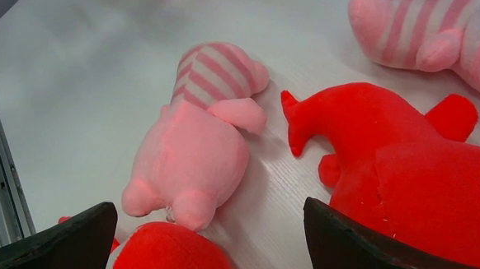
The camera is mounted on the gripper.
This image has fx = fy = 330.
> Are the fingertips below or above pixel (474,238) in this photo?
above
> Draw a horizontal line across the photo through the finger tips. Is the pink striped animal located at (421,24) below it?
no
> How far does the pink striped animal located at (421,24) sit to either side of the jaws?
6 inches to the right
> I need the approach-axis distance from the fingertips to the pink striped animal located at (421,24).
~7 inches
